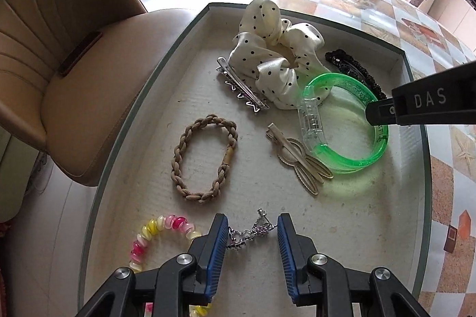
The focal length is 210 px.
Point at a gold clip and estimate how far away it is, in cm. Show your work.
Location: (299, 161)
Endpoints: (266, 132), (322, 183)
Apparent size = √((322 - 266)² + (183 - 132)²) = 76 px
Real size ≈ 5.3 cm
Distance from the camera = focal length × real size / apparent size = 210 × 5.3 / 76 = 14.6 cm
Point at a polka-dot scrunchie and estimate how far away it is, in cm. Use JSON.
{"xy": [275, 52], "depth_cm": 15.0}
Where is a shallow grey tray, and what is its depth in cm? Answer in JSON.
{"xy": [125, 137], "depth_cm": 11.9}
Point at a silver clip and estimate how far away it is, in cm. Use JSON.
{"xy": [241, 88], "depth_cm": 15.4}
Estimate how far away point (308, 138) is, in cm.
13.6
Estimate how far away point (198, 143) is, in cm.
14.7
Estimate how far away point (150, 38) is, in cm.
37.0
